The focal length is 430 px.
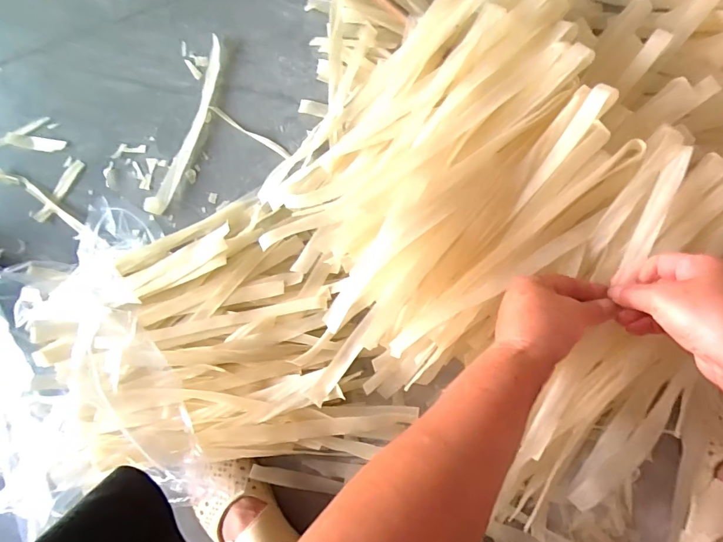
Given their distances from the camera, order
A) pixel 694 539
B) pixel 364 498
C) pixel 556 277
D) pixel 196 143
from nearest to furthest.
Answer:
1. pixel 364 498
2. pixel 556 277
3. pixel 694 539
4. pixel 196 143

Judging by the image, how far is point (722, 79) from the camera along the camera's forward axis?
1.433 ft

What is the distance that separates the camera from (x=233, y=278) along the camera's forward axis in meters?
0.490

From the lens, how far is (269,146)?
54.3 centimetres

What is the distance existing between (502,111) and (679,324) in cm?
23.2

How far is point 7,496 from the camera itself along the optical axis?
57.9cm

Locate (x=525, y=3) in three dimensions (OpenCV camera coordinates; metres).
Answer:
(0.160, -0.262, 0.417)

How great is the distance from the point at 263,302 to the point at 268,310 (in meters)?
0.033

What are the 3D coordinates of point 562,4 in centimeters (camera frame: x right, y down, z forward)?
(19.7, -26.1, 41.9)

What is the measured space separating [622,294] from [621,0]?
34.9 centimetres

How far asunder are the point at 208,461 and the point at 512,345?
0.347 m

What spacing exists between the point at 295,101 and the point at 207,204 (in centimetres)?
17.7

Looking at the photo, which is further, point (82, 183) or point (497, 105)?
point (82, 183)

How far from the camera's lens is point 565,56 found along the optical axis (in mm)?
396

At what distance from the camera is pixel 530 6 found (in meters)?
0.418

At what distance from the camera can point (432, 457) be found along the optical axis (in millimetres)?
246

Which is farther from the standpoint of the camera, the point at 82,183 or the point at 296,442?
the point at 82,183

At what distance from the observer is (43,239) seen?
593mm

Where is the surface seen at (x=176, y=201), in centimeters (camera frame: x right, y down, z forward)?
(-24.6, -9.2, 56.6)

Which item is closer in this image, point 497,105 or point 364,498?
point 364,498

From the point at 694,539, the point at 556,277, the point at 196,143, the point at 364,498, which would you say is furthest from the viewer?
the point at 196,143

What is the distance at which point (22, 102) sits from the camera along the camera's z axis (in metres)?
0.610

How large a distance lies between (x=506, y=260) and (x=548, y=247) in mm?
43
